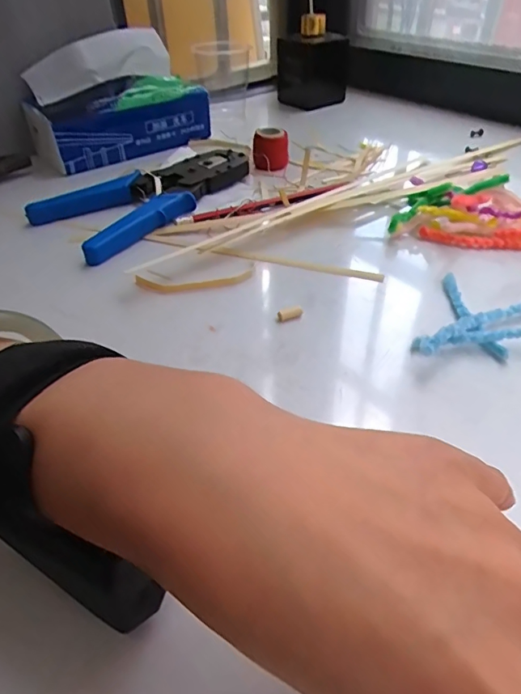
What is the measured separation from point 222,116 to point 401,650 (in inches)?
26.18

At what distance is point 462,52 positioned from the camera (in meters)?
0.601

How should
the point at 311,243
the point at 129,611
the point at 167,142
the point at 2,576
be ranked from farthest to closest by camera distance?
the point at 167,142
the point at 311,243
the point at 2,576
the point at 129,611

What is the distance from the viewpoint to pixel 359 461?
4.70 inches

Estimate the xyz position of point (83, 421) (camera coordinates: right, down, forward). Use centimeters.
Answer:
(-4.2, 1.8, 11.5)

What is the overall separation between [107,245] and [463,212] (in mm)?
267

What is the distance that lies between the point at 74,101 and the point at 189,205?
202mm

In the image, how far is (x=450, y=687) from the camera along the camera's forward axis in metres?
0.095

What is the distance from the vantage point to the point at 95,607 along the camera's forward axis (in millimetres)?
153

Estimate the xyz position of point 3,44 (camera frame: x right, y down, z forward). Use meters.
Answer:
(-0.256, -0.302, 0.480)

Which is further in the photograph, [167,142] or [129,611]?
[167,142]

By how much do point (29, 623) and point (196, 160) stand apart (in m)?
0.396

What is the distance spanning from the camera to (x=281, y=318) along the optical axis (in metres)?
0.293

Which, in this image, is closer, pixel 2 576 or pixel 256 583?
pixel 256 583

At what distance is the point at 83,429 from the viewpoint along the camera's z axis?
11.4 centimetres

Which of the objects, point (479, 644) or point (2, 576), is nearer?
point (479, 644)

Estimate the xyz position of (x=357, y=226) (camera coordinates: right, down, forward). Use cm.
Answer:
(7.7, -9.5, 37.9)

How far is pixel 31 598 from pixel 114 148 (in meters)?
0.441

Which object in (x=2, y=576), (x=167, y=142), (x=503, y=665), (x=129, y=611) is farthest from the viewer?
(x=167, y=142)

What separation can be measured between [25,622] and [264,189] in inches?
14.77

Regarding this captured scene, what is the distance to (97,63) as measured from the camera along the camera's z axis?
492 millimetres

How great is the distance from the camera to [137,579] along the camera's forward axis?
14.9cm

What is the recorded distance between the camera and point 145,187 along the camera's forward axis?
426mm
